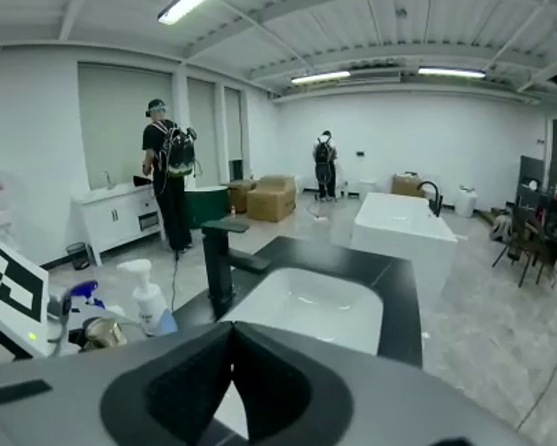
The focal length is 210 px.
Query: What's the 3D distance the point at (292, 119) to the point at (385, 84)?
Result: ~2.45 m
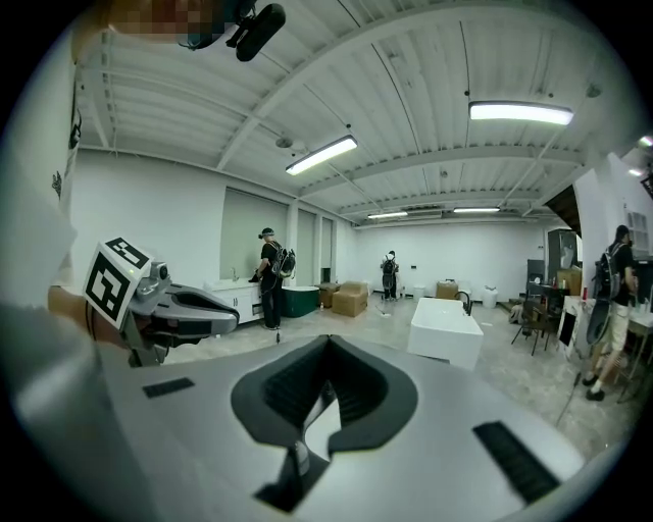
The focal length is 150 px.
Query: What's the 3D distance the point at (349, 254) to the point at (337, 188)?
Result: ~2.72 m
